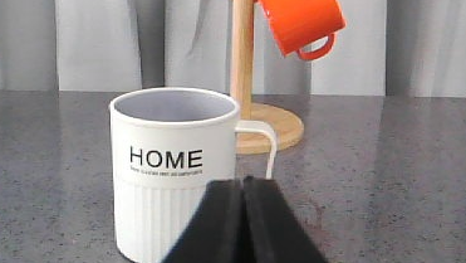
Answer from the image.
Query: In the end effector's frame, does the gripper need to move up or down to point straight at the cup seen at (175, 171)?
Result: Down
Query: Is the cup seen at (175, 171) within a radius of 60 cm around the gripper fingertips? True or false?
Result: True
